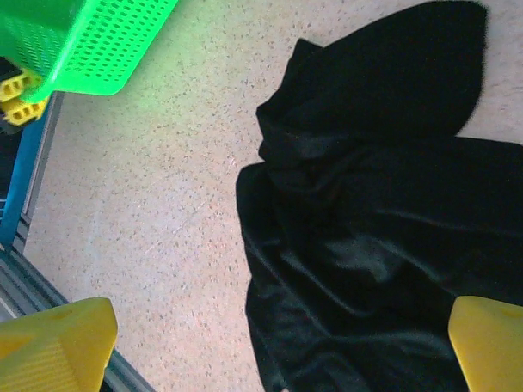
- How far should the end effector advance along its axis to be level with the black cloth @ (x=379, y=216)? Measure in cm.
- 13.6cm
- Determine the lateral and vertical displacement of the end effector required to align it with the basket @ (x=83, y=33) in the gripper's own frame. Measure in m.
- left: 0.189m, then up: 0.065m
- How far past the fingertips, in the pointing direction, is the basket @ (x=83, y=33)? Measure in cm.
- 28.4cm
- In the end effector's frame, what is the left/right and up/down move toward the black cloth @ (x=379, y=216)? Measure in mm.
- right: 71mm, then down: 50mm
